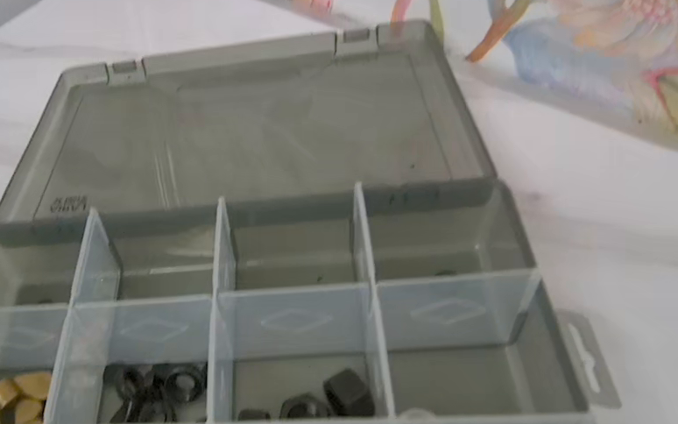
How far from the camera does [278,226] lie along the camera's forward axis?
0.335 meters

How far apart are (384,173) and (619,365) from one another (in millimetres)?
166

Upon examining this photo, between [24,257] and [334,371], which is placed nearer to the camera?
[334,371]

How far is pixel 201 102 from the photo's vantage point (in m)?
0.456

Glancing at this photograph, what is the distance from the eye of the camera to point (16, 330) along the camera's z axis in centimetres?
27.5

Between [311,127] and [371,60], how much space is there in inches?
3.31

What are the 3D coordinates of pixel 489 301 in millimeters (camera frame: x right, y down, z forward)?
(65, 40, 290)

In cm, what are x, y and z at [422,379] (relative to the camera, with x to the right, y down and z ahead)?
(3.9, 7.9, 30.5)

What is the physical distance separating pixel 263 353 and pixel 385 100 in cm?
21.7

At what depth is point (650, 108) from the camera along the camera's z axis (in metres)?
0.459

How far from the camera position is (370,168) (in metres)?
0.406

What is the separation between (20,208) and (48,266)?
0.145 ft

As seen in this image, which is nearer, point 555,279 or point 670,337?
point 670,337

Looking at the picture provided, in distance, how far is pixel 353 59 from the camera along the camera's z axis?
1.596 feet

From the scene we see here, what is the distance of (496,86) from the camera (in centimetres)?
49.0

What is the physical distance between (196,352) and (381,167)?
17.6 centimetres

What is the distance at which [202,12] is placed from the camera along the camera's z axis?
548 mm

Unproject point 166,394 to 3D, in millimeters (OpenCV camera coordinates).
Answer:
(-90, 88, 286)

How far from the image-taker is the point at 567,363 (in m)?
0.262

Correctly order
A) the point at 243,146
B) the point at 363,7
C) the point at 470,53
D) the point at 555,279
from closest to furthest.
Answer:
the point at 555,279, the point at 243,146, the point at 470,53, the point at 363,7

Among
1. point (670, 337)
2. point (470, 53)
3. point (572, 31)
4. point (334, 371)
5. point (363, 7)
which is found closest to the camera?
point (334, 371)

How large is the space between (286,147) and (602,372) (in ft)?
0.771

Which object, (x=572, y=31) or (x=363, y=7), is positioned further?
(x=363, y=7)
